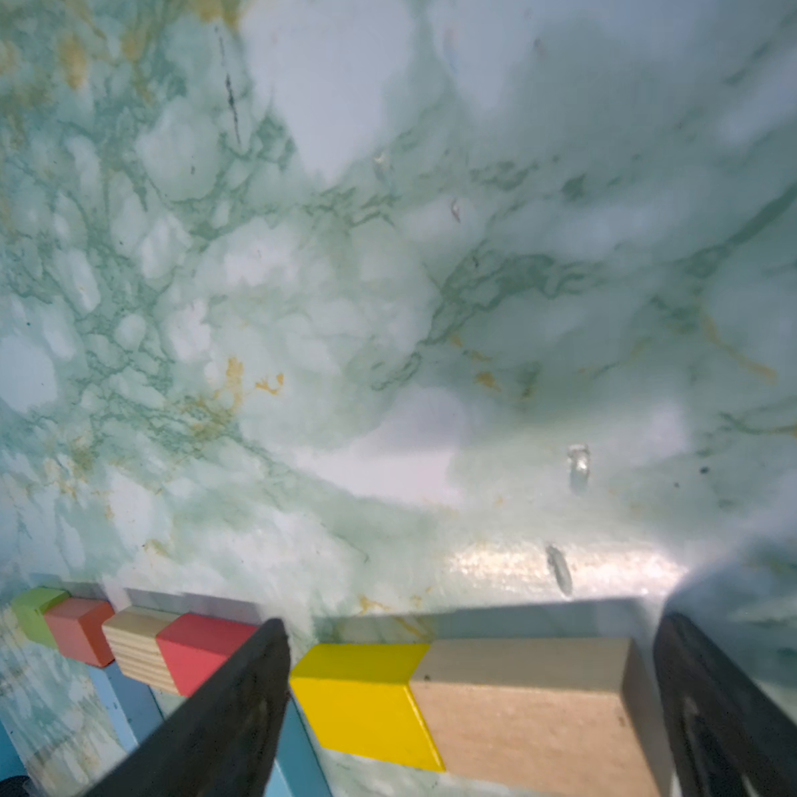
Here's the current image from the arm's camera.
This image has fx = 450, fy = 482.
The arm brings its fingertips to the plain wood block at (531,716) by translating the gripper 0.02 m to the right, 0.02 m down and 0.00 m back.
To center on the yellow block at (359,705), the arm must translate left.
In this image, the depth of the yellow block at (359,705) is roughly 0.13 m.
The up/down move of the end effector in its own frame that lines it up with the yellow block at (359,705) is 0.05 m down.
